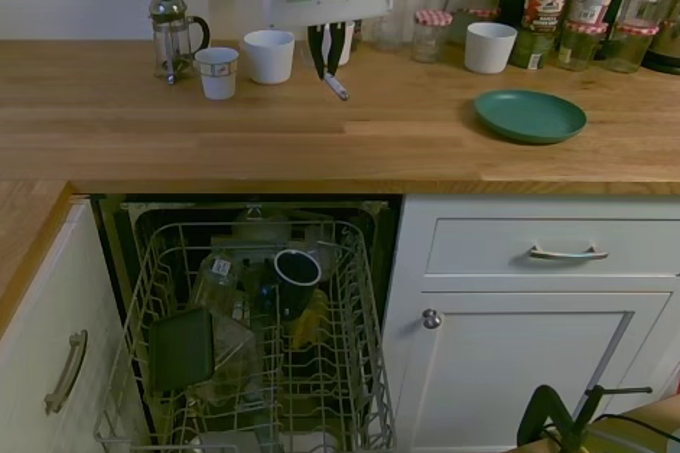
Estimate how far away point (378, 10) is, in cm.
86.6
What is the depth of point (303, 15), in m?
0.843
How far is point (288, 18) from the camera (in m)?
0.840
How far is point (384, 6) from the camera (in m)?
0.863
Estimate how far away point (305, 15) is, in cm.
84.3
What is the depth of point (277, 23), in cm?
84.2
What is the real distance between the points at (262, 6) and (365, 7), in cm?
15.7
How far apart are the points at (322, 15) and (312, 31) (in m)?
0.030
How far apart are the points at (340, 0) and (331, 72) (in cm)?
11.9
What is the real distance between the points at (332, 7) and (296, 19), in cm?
5.6
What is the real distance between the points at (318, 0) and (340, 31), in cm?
6.6
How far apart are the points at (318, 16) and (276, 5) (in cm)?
6.8
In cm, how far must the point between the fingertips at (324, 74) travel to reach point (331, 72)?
1.6
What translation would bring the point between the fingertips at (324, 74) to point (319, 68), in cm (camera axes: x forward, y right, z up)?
-2.3, -0.9, 0.3
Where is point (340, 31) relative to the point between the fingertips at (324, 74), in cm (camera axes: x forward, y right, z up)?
-5.9, 2.0, 5.0
